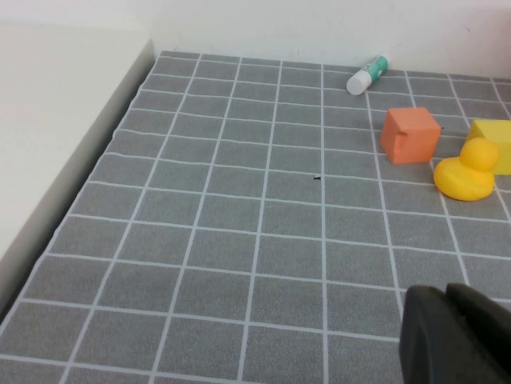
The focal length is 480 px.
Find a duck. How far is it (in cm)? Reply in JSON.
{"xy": [464, 178], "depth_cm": 39.3}
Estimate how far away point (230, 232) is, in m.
0.370
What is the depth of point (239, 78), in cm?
56.0
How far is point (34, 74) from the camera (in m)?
0.524
